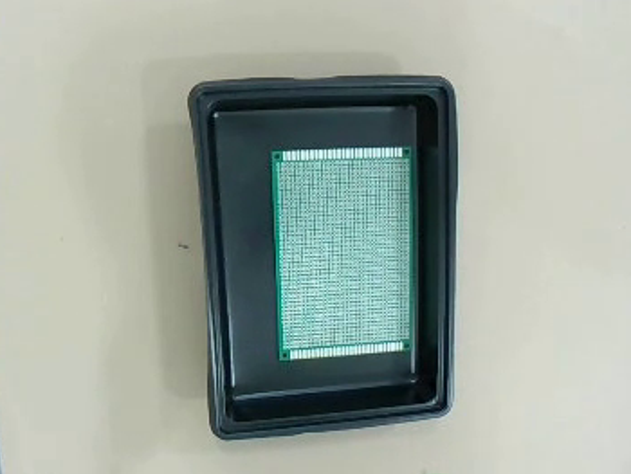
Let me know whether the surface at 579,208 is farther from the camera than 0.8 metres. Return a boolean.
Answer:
False
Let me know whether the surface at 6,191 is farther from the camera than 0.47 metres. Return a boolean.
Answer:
False
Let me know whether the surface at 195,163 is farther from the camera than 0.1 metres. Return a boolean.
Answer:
True
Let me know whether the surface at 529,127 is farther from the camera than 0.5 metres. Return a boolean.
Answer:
False
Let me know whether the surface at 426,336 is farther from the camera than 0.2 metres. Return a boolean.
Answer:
True
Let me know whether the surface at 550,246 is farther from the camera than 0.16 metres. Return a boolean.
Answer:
True
